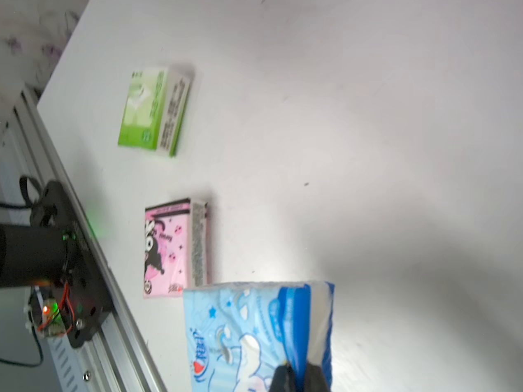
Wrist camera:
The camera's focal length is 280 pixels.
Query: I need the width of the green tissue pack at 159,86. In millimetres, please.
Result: 53 mm
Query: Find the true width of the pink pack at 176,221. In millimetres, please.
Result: 49 mm
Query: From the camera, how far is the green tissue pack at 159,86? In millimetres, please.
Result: 244 mm
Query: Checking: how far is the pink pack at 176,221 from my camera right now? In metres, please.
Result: 0.215 m
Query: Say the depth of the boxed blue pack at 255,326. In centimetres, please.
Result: 10.2 cm
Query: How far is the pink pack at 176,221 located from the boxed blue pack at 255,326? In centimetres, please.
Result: 14.1 cm
